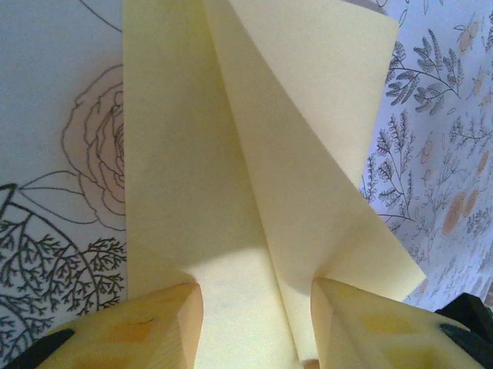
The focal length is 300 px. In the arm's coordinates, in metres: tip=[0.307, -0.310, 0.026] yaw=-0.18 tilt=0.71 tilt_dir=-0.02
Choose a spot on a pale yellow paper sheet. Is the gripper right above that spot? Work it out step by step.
Pale yellow paper sheet: at (196, 227)
Where the gripper would land: (237, 280)
Gap right in the image: about -0.014 m
Gap up in the image: about 0.024 m
Image right, in the arm's axes = (cos(yaw), sin(yaw)) = (cos(-0.18), sin(-0.18)) = (0.984, -0.179)
Image up, in the arm's axes = (-sin(yaw), cos(yaw)) = (0.179, 0.984)
Move = gap right * image right + gap up * image up = -0.014 * (0.984, -0.179) + 0.024 * (0.179, 0.984) = (-0.009, 0.026) m
Goal = tip + move = (0.307, -0.310) + (-0.009, 0.026) = (0.298, -0.284) m
Length of the move = sqrt((-0.009)^2 + 0.026^2) = 0.028 m
Lined up (within 0.02 m)? 0.028 >= 0.02, so no
